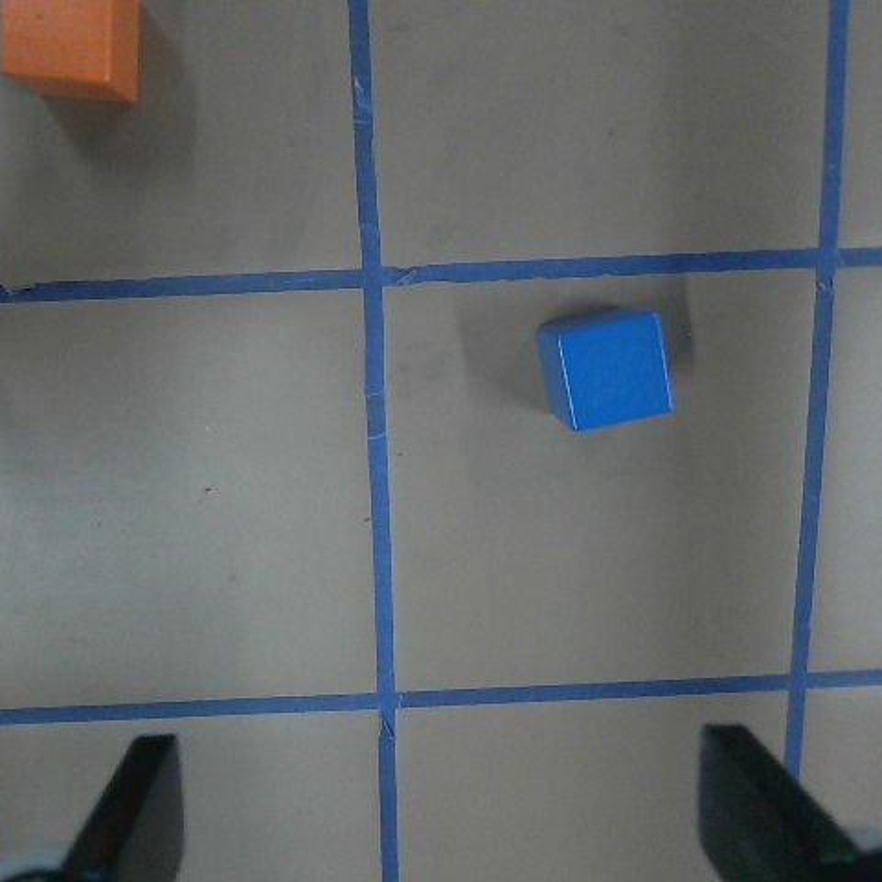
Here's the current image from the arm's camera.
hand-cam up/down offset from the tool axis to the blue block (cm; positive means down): -6.1
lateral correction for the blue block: right
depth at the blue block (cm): 40.7
